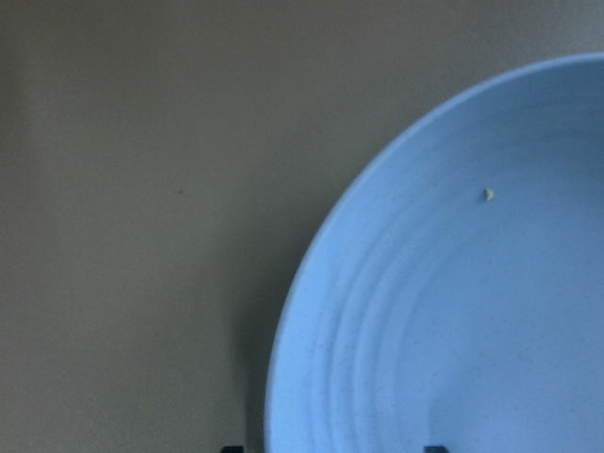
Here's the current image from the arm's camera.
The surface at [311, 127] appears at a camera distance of 16.5cm.
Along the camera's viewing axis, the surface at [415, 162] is 14.6cm out.
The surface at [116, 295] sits 16.1cm from the camera.
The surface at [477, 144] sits 15.2cm from the camera.
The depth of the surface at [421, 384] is 16.0cm.
